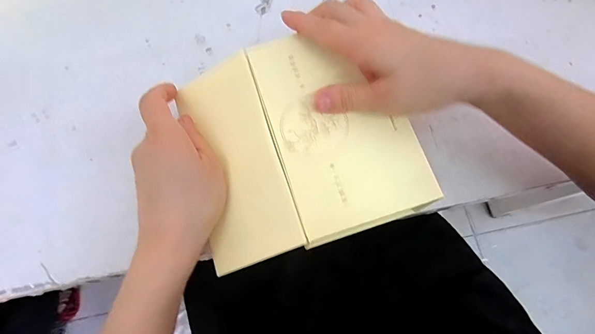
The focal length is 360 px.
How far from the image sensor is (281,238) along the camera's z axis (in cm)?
24.7

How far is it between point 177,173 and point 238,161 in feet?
0.155

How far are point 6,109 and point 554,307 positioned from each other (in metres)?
1.257

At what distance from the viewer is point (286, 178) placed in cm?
25.5

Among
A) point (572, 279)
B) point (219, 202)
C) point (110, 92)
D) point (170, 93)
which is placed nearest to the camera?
point (219, 202)

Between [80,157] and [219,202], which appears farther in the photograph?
[80,157]

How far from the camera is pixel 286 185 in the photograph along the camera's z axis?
253 mm

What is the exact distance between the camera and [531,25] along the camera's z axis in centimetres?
35.8

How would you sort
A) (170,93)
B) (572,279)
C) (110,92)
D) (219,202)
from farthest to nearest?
(572,279)
(110,92)
(170,93)
(219,202)

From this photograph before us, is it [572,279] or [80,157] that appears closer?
[80,157]

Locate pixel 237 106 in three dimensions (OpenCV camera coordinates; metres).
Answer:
(-0.046, -0.047, 0.276)

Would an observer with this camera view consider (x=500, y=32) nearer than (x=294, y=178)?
No

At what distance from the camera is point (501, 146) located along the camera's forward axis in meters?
0.321

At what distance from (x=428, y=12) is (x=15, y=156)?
414 millimetres

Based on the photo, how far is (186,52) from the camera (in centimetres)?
35.3

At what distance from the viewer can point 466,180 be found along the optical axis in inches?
12.40

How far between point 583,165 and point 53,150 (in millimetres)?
423

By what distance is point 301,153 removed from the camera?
10.21 inches

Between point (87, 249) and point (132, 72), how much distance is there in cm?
16.7

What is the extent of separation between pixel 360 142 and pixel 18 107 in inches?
12.50

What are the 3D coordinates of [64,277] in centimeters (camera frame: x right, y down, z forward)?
(-18.8, 8.9, 28.9)

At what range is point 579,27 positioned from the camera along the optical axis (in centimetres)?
35.9

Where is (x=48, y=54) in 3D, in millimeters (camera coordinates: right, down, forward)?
(-244, -111, 353)
